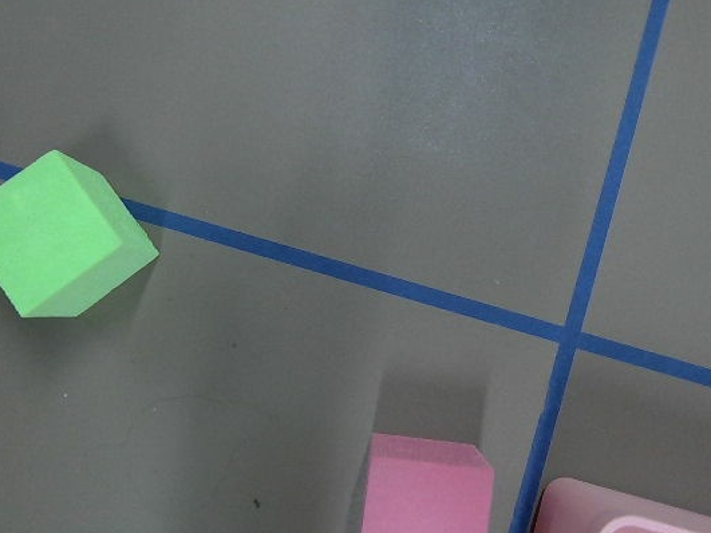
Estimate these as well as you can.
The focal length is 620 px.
What's the camera's distance to pixel (218, 356)? I need it in inches.
=> 14.2
Estimate, in the real 3D scene, the distance from pixel (218, 356) to pixel (647, 447). I need it in inches.
=> 10.0
Estimate the distance from the camera to pixel (249, 462). I need it in inches.
=> 14.1
Range to pixel (87, 87)? I need it in inches.
=> 14.8
How far is pixel (525, 510) from me, looking through this camera? I need it in inches.
=> 13.9
camera to pixel (617, 232) distance pls
I need it in inches.
=> 14.2
What's the z-distance of pixel (647, 447) from the camera? I need it in inches.
=> 13.9
